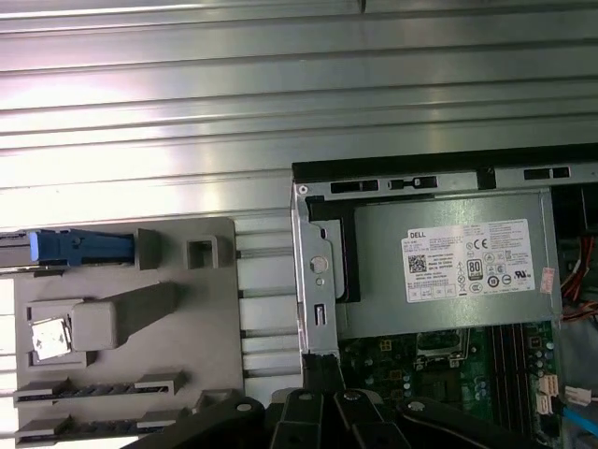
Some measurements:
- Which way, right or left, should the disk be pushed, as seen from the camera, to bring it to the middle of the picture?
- right
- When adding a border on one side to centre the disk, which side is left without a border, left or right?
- right
